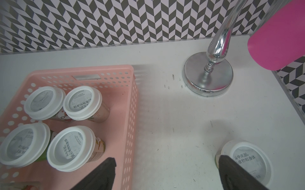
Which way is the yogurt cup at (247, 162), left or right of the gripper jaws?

I'm going with right.

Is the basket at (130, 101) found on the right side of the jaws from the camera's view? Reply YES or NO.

NO.

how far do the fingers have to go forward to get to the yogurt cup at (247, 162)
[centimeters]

Roughly 5.1 cm ahead of the tips.

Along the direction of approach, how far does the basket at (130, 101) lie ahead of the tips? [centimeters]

The basket at (130, 101) is 13.3 cm ahead.

